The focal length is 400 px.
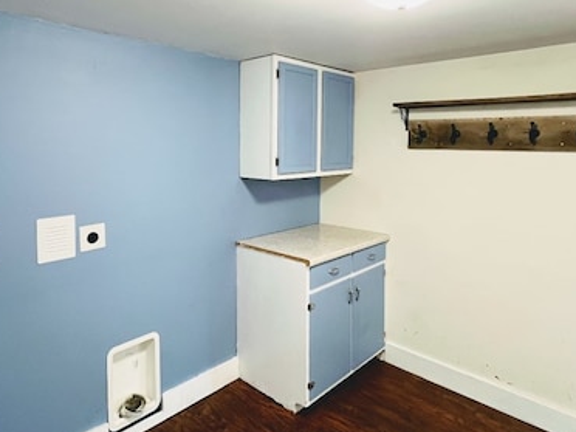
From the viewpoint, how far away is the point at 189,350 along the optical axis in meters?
2.55

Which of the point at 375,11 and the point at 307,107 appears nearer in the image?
the point at 375,11

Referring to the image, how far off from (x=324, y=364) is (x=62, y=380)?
146cm

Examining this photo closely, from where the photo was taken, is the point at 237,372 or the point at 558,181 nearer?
the point at 558,181

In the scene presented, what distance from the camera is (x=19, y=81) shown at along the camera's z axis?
158cm

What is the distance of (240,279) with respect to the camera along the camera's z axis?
2780 mm

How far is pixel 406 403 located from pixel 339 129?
185 cm

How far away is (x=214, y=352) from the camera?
107 inches

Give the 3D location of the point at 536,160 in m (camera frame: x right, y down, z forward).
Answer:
(1.41, -0.35, 2.40)

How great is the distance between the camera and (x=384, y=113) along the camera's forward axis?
297 cm

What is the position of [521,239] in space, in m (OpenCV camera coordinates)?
(1.35, 0.11, 2.53)

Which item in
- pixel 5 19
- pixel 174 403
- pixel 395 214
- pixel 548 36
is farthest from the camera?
pixel 395 214

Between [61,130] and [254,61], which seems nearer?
[61,130]

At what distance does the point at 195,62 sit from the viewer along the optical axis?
2.28 m

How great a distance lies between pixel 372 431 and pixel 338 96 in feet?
7.00

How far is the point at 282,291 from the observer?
252cm

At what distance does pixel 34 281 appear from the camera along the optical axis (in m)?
1.78

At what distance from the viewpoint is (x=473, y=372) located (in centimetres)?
284

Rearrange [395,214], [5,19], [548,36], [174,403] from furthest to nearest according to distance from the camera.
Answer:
[395,214], [174,403], [548,36], [5,19]

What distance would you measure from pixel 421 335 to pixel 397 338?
0.20 m

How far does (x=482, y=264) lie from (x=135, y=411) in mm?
2235

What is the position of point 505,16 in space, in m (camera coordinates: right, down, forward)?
(0.95, -0.89, 1.74)

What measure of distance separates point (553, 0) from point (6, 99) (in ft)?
7.51
